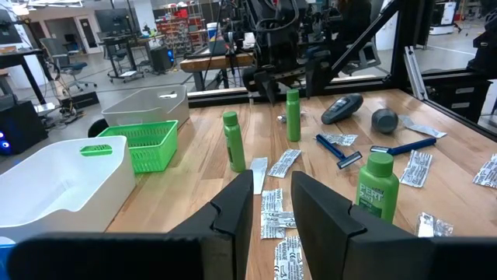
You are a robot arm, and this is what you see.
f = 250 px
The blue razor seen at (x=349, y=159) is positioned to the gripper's right.
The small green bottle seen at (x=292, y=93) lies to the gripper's right.
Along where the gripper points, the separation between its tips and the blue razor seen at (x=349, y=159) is 10.3 inches.
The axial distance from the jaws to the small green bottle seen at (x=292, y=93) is 14.2 inches.
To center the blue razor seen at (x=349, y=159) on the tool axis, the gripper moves 5.7 inches right and 4.1 inches down.
